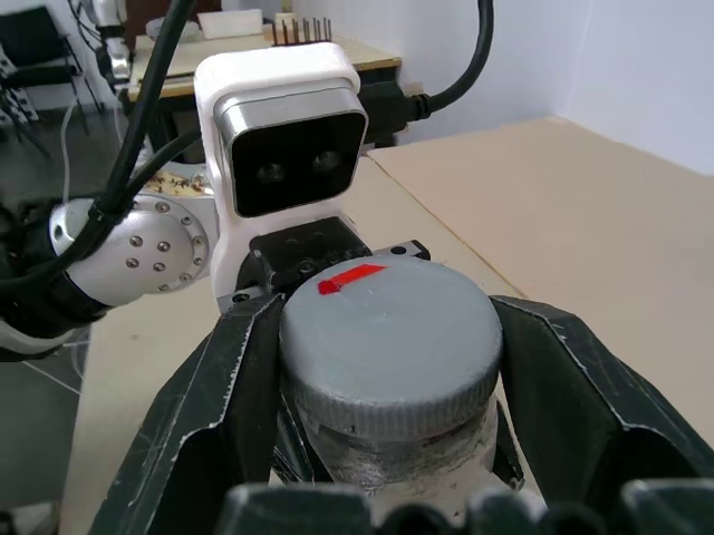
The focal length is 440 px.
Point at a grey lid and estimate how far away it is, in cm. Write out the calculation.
Pixel: (391, 356)
Opposite edges: (281, 348), (501, 348)
Size in pixels = 501 - 281 = 220 px
Actual size: about 4.3 cm
Distance from the camera = focal length * actual size / size in pixels = 440 * 4.3 / 220 = 8.6 cm
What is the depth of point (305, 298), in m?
0.101
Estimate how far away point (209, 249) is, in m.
0.210
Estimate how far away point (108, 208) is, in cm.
15.7
